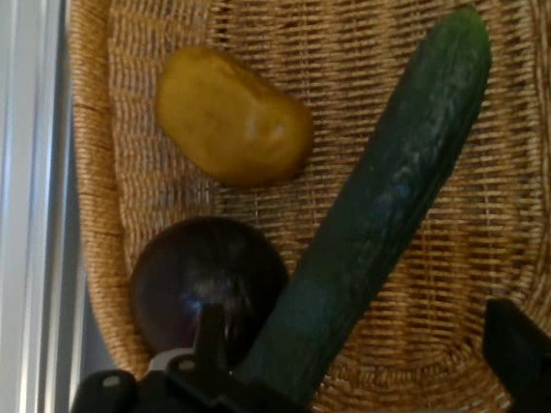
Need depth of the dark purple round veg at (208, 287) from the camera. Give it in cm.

It's 27.1 cm away.

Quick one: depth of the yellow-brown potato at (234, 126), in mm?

Estimated at 293 mm.

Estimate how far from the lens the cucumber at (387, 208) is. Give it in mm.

Estimated at 250 mm.

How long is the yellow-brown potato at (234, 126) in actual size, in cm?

8.8 cm end to end.

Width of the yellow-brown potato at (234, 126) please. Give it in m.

It's about 0.057 m across.

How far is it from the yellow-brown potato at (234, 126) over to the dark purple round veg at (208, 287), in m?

Close to 0.082 m.

